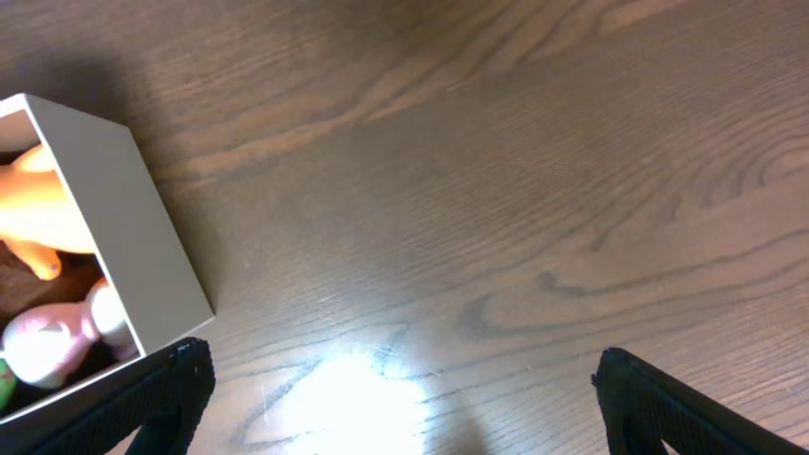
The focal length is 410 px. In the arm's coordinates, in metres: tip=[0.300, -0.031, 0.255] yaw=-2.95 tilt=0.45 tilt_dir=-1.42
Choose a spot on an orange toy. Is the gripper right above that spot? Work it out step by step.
Orange toy: pixel (43, 228)
Spot straight below the gripper: (396, 271)
Error right in the image ≈ -0.255 m
Error up in the image ≈ 0.035 m
Image right, in the arm's axes = (cos(yaw), sin(yaw)) = (cos(-2.95), sin(-2.95)) = (-0.982, -0.190)
Image up, in the arm's axes = (-sin(yaw), cos(yaw)) = (0.190, -0.982)
Move = error right × image right + error up × image up = -0.255 × (-0.982, -0.190) + 0.035 × (0.190, -0.982) = (0.257, 0.014) m
Target = tip + move = (0.300, -0.031) + (0.257, 0.014) = (0.557, -0.017) m
Distance to move = √(0.257² + 0.014²) = 0.257 m
Lined up (within 0.02 m)? 0.257 ≥ 0.02, so no
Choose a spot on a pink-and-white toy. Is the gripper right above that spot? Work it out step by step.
Pink-and-white toy: pixel (52, 334)
Spot straight below the gripper: (396, 271)
Error right in the image ≈ -0.239 m
Error up in the image ≈ -0.038 m
Image right, in the arm's axes = (cos(yaw), sin(yaw)) = (cos(-2.95), sin(-2.95)) = (-0.982, -0.190)
Image up, in the arm's axes = (-sin(yaw), cos(yaw)) = (0.190, -0.982)
Move = error right × image right + error up × image up = -0.239 × (-0.982, -0.190) + (-0.038) × (0.190, -0.982) = (0.227, 0.083) m
Target = tip + move = (0.300, -0.031) + (0.227, 0.083) = (0.527, 0.052) m
Distance to move = √(0.227² + 0.083²) = 0.242 m
Lined up (within 0.02 m)? 0.242 ≥ 0.02, so no
